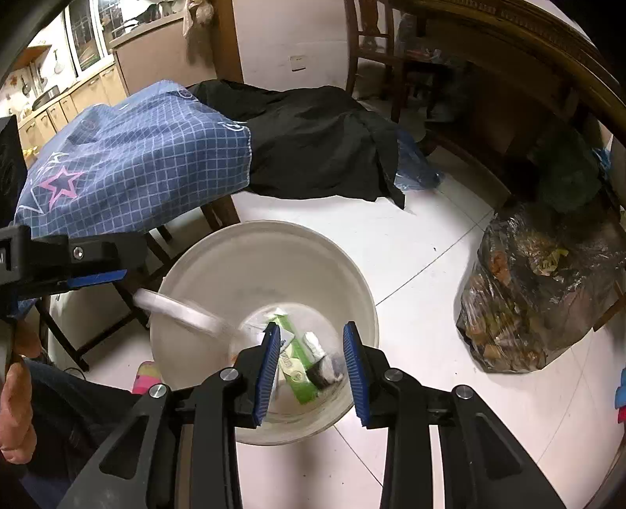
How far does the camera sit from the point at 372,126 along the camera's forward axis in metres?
0.731

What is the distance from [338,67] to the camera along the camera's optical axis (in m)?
1.113

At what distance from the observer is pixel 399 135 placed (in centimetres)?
76.0

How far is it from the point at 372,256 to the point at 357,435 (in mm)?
474

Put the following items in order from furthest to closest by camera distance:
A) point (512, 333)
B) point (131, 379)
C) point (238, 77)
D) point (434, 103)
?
point (434, 103) > point (238, 77) > point (131, 379) > point (512, 333)

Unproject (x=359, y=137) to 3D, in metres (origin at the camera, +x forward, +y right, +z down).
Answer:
(0.725, 0.153, -0.388)

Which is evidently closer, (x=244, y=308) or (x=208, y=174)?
(x=208, y=174)

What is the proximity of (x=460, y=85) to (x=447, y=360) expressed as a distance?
4.277 feet

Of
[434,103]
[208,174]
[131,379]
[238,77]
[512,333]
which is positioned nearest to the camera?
[208,174]

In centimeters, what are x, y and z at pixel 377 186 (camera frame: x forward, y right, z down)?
(79.3, 22.1, -23.5)

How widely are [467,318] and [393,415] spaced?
0.587m

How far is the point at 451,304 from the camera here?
582mm

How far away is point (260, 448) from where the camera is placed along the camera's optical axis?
1.308 ft

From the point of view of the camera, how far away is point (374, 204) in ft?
2.612

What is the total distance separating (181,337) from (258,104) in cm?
102.9

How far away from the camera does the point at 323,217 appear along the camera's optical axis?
0.766 m

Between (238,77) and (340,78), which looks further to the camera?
(340,78)

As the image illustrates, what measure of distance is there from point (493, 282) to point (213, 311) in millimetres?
618

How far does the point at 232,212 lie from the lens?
0.376 metres

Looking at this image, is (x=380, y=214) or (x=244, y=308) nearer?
(x=244, y=308)

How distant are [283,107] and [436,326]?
91.2cm

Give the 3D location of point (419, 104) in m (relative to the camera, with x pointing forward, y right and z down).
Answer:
(1.265, 0.698, -1.003)

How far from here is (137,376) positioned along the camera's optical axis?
435mm
